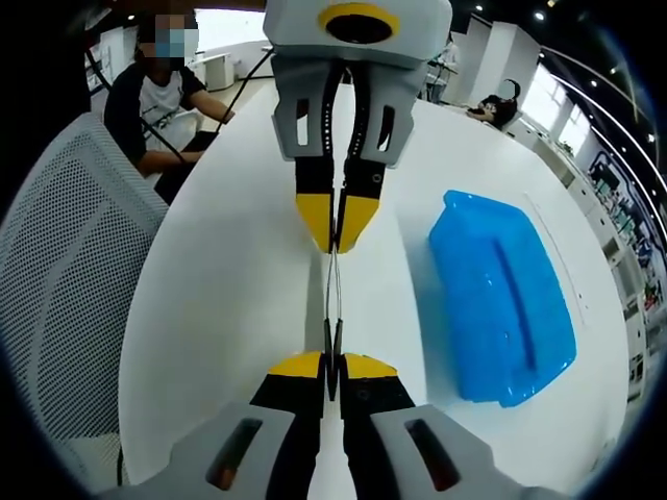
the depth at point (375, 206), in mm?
From where the picture was taken, point (375, 206) is about 129 millimeters away.
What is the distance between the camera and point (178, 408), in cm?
Point (178, 408) sits 9.0 centimeters from the camera.
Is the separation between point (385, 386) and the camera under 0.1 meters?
Yes.
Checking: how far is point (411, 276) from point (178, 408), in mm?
The real-world distance between point (411, 276) and point (178, 408) is approximately 203 millimeters.
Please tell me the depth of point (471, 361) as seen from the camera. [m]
Seen from the camera, point (471, 361) lies at a depth of 0.116 meters.
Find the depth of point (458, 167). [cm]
The camera is separated from point (458, 167) by 29.9 centimeters.
